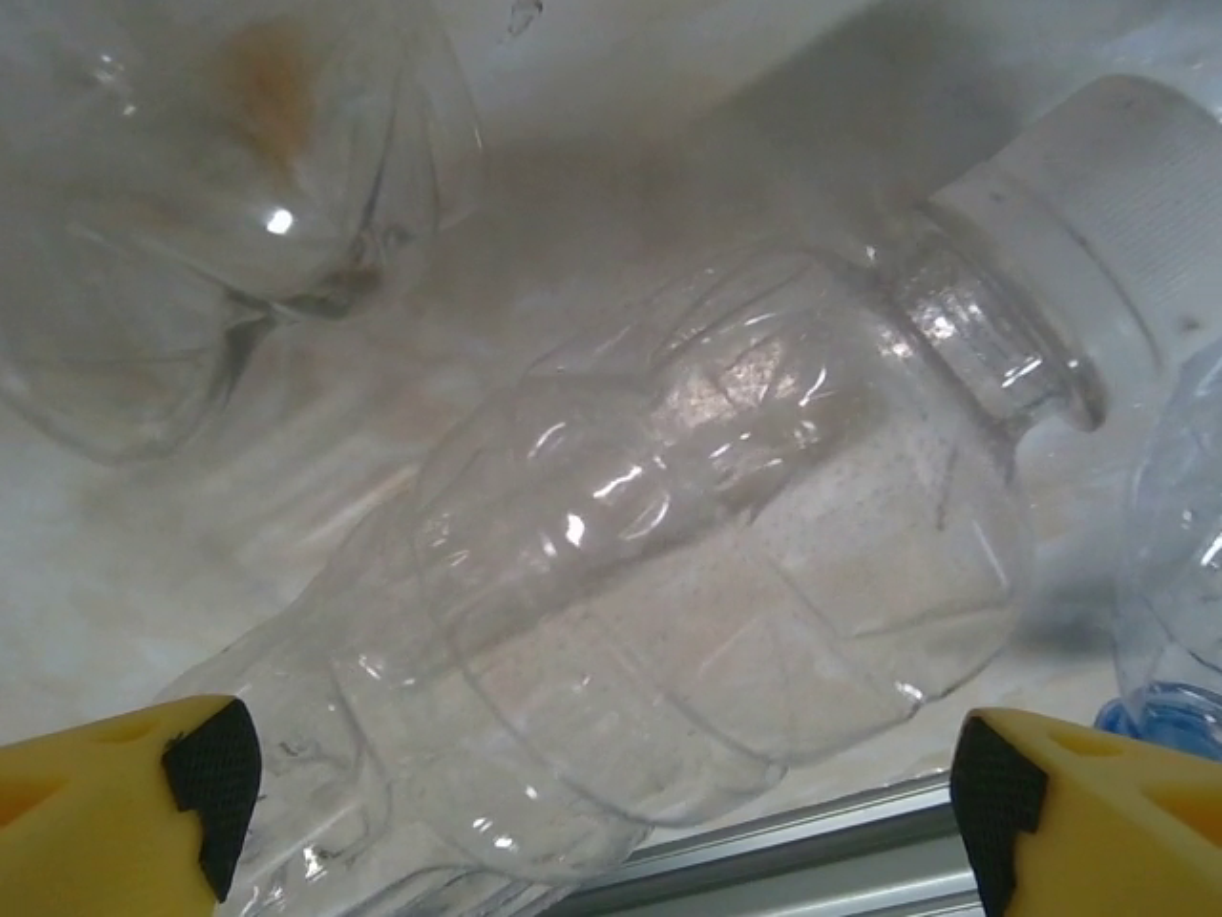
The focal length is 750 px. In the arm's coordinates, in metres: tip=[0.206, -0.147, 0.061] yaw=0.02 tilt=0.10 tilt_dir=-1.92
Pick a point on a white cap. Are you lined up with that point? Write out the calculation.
White cap: pixel (1125, 193)
Going straight down, the gripper lands at: (613, 547)
Offset right in the picture ~ 0.050 m
Offset up in the picture ~ 0.063 m
Picture right, in the arm's axes = (cos(yaw), sin(yaw)) = (cos(0.02), sin(0.02)) = (1.000, 0.020)
Picture up, in the arm's axes = (-sin(yaw), cos(yaw)) = (-0.020, 1.000)
Move = offset right * picture right + offset up * picture up = 0.050 * (1.000, 0.020) + 0.063 * (-0.020, 1.000) = (0.049, 0.064) m
New position = tip + move = (0.206, -0.147) + (0.049, 0.064) = (0.255, -0.083) m
Distance to move = sqrt(0.049**2 + 0.064**2) = 0.081 m
Lined up (within 0.02 m)? 0.081 >= 0.02, so no
